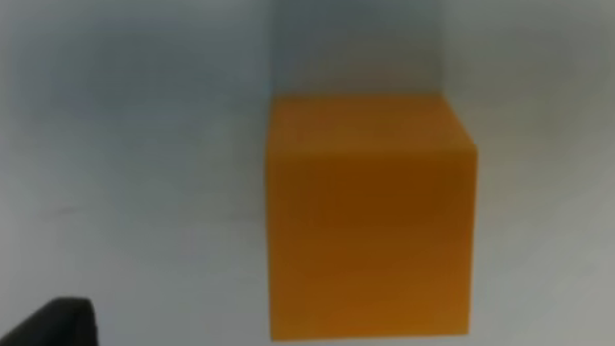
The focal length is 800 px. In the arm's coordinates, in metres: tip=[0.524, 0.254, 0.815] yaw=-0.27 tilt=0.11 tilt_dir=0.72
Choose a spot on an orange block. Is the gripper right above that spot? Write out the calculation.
Orange block: pixel (371, 174)
Going straight down, the gripper lands at: (360, 228)
Offset right in the image: about 0.002 m
Offset up in the image: about 0.011 m
Image right, in the arm's axes = (cos(yaw), sin(yaw)) = (cos(-0.27), sin(-0.27)) = (0.964, -0.267)
Image up, in the arm's axes = (-sin(yaw), cos(yaw)) = (0.267, 0.964)
Move = offset right * image right + offset up * image up = 0.002 * (0.964, -0.267) + 0.011 * (0.267, 0.964) = (0.005, 0.010) m
New position = tip + move = (0.524, 0.254) + (0.005, 0.010) = (0.529, 0.264) m
Length of the move = sqrt(0.005^2 + 0.010^2) = 0.011 m
Lined up (within 0.02 m)? 0.011 < 0.02, so yes
